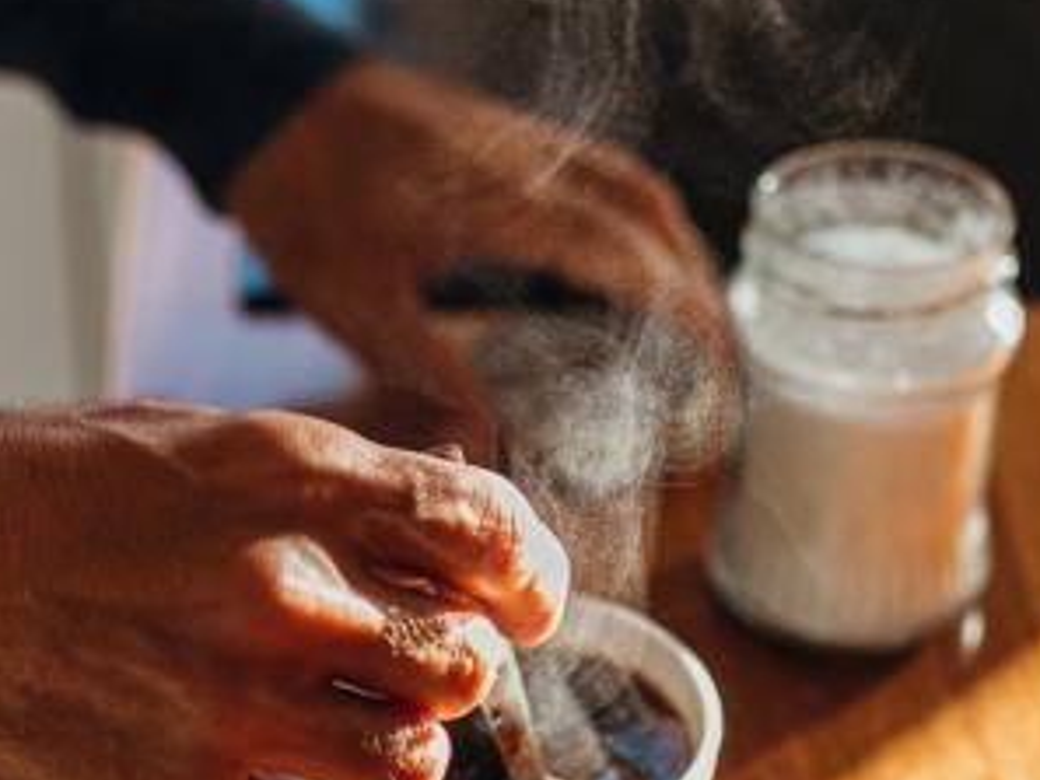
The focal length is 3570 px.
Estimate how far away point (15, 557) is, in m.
0.691
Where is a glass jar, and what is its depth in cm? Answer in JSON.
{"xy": [866, 393], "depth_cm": 81.6}
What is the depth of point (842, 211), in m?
0.847
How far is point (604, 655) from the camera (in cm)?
77.3
